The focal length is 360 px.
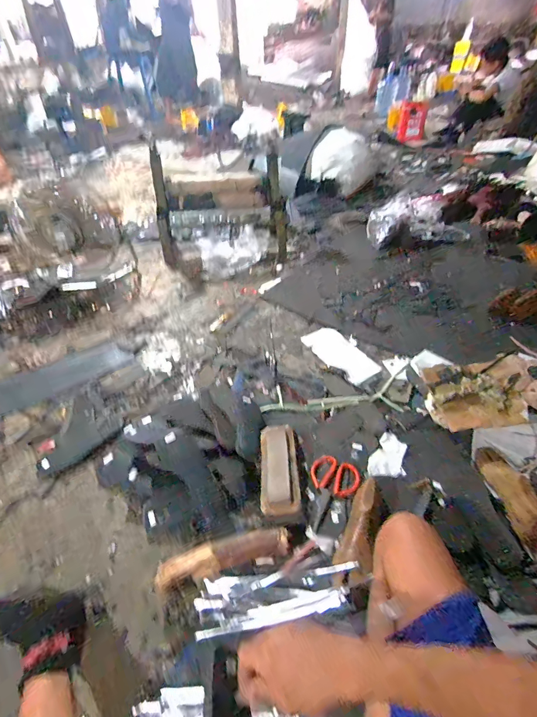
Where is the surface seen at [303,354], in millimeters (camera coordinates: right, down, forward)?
(123, -16, 1252)

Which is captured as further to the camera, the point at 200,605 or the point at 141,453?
the point at 141,453

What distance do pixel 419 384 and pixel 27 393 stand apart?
124.4 cm

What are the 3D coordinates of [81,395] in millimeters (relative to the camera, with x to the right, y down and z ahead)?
(-608, 119, 1156)

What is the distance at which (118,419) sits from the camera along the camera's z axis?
3.459ft

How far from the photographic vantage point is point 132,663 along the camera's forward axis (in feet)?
2.057

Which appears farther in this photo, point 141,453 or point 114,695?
point 141,453

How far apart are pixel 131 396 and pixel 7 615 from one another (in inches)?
23.29

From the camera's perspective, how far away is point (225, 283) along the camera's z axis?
63.71 inches

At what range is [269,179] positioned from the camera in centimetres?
182.3

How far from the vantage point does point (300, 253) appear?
1.906 metres

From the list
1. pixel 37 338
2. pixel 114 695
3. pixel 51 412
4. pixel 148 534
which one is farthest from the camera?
pixel 37 338

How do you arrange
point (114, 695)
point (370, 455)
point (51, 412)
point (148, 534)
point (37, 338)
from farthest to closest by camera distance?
point (37, 338) > point (51, 412) > point (370, 455) > point (148, 534) > point (114, 695)

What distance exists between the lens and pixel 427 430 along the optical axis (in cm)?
98.7

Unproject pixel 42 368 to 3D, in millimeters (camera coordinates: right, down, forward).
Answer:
(-799, 36, 1256)

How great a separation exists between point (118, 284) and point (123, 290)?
0.063m

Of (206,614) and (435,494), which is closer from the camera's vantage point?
(206,614)

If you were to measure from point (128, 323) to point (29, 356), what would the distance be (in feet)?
1.200

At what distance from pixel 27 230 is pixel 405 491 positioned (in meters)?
1.807

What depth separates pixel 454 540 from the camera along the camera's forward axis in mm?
761

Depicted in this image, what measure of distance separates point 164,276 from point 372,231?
43.78 inches

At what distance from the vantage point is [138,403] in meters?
1.106

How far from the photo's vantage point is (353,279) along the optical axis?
5.108 ft
